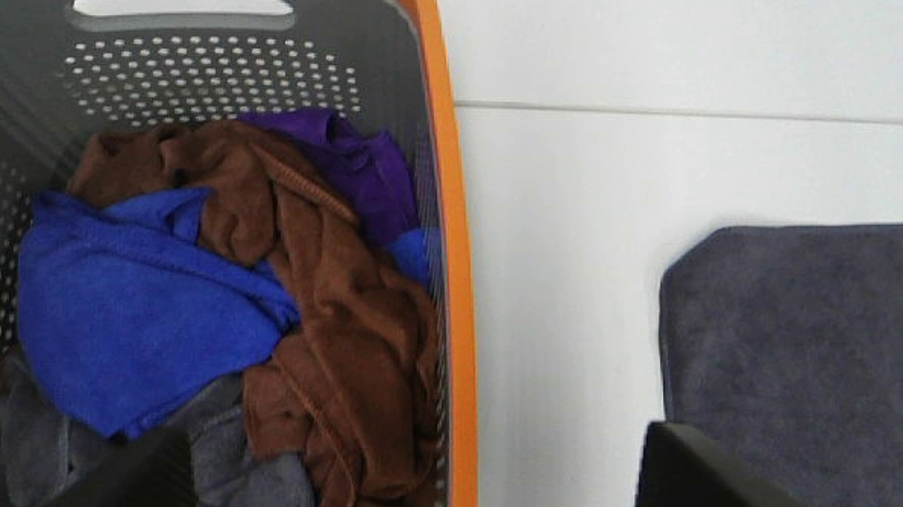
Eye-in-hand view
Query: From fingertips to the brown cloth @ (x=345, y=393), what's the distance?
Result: 25.4 cm
